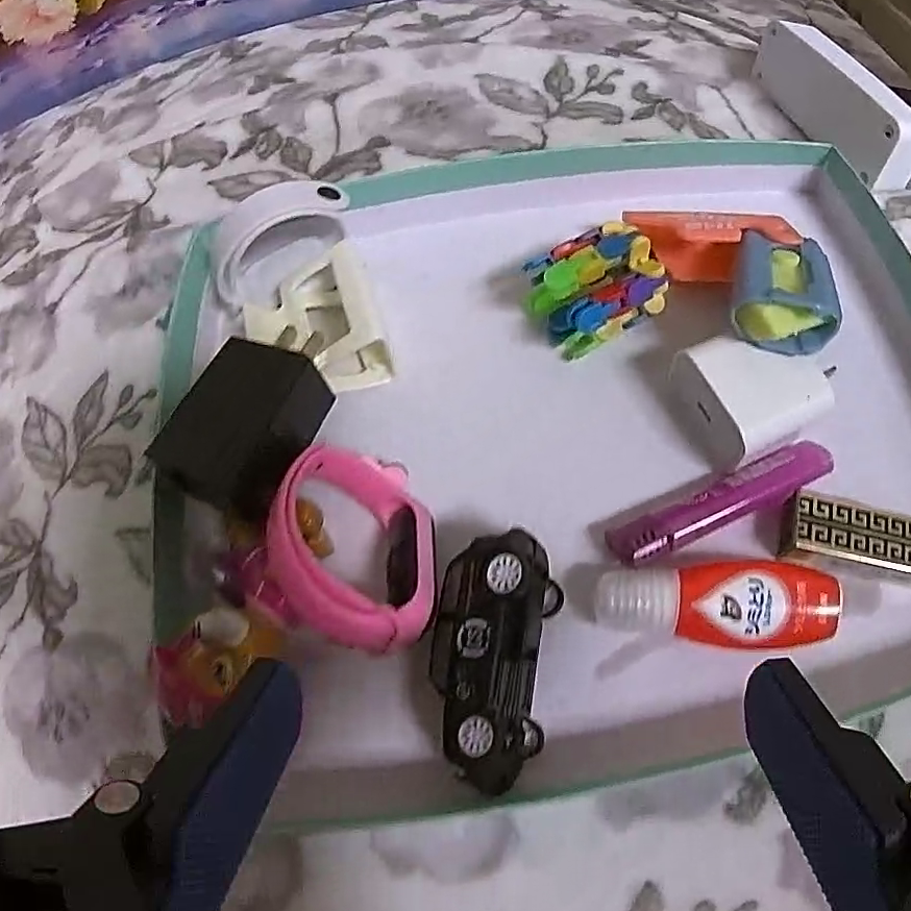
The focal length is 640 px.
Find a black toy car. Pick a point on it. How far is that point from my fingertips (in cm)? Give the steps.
Where the fingertips would meet: pixel (523, 670), depth ≈ 12.9 cm
Black toy car: pixel (493, 660), depth ≈ 16.3 cm
Forward = object depth − fingertip depth = 16.3 − 12.9 = 3.4 cm
Right of the fingertips ≈ -0.7 cm
Down from the fingertips ≈ 0.7 cm
Total distance = √(forward² + right² + down²) = √(3.4² + (-0.7)² + 0.7²) = 3.5 cm
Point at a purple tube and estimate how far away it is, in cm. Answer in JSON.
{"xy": [720, 503], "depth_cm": 19.4}
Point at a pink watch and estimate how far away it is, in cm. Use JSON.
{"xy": [355, 550], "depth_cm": 20.7}
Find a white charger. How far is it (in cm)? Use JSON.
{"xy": [746, 399], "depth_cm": 19.3}
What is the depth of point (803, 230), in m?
0.258
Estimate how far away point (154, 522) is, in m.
0.182
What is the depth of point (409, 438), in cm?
22.1
